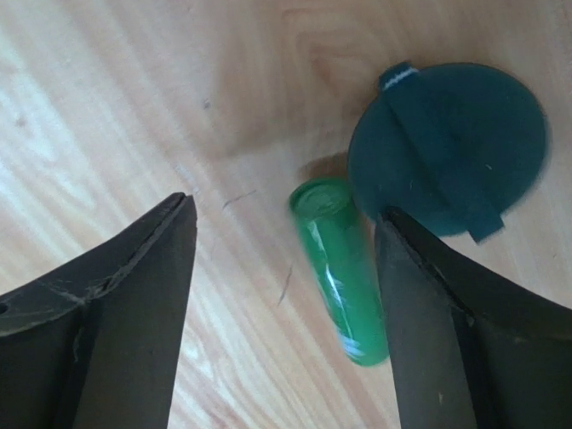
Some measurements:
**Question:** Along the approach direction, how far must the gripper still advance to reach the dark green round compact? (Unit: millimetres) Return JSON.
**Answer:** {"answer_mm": 7}

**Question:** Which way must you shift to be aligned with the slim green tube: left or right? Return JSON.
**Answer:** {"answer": "right"}

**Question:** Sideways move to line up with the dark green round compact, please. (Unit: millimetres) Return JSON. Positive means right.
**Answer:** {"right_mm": 42}

